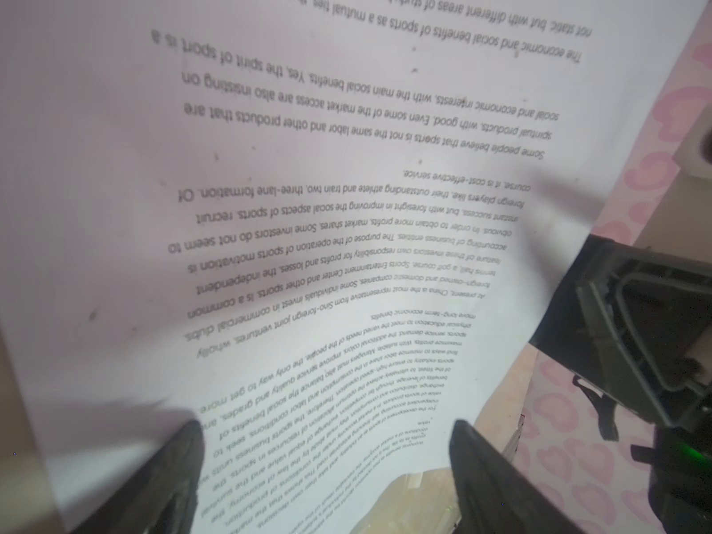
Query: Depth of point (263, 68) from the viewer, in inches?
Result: about 3.0in
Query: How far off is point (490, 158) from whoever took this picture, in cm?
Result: about 12.4cm
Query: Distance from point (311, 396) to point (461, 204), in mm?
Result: about 100mm
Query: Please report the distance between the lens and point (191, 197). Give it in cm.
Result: about 7.4cm
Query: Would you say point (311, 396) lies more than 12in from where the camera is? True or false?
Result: false
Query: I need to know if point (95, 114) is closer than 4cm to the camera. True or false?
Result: false
